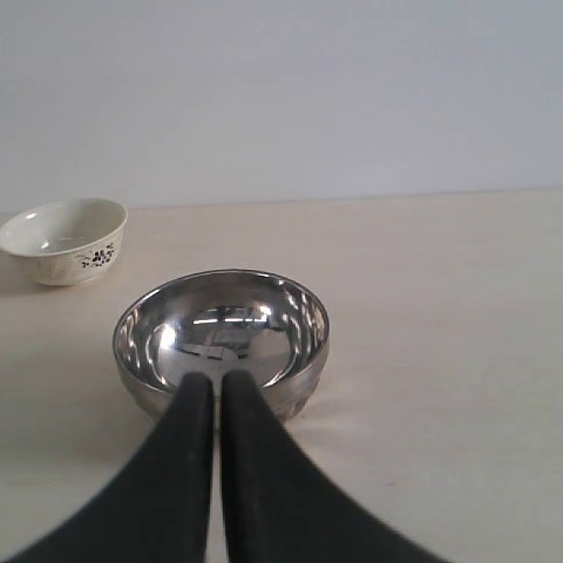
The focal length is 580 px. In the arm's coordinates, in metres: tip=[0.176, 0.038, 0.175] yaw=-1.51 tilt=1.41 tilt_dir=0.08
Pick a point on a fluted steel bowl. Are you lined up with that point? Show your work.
Fluted steel bowl: at (221, 334)
Spot straight below the gripper: below the picture
Offset right in the picture ≈ -0.015 m
Offset up in the picture ≈ 0.235 m
Picture right, in the arm's axes = (cos(yaw), sin(yaw)) = (cos(-1.51), sin(-1.51)) = (0.061, -0.998)
Picture up, in the arm's axes = (-sin(yaw), cos(yaw)) = (0.998, 0.061)
Move = offset right × picture right + offset up × picture up = -0.015 × (0.061, -0.998) + 0.235 × (0.998, 0.061) = (0.234, 0.029) m
Target = tip + move = (0.176, 0.038) + (0.234, 0.029) = (0.410, 0.067) m
Length of the move = √(0.234² + 0.029²) = 0.236 m
Lined up (within 0.02 m)? 0.236 ≥ 0.02, so no
